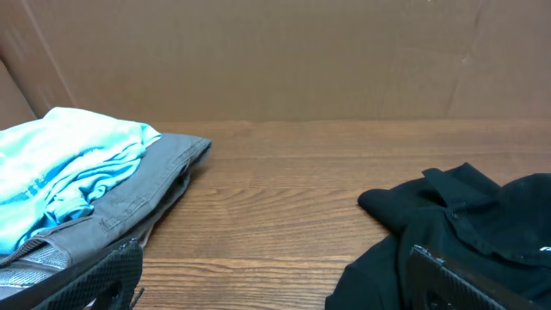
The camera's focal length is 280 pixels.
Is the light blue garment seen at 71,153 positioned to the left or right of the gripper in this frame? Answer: left
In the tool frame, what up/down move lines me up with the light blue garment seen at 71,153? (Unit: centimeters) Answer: down: 6.0 cm
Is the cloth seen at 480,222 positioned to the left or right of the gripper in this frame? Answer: right
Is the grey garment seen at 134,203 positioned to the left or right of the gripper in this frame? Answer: left
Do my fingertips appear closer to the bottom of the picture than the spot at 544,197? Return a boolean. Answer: true
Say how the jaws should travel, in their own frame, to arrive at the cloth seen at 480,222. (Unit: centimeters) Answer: right: 23.4 cm, down: 13.6 cm and forward: 18.1 cm
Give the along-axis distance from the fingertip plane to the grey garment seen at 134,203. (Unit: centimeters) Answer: 16.7 cm
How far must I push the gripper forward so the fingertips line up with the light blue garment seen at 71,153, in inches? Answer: 8.1 in
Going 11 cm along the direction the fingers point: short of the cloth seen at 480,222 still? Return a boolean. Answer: true
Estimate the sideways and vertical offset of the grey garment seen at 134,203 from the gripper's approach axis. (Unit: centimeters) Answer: left: 14.7 cm and down: 9.9 cm
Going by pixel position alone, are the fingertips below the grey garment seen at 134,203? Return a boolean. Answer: true
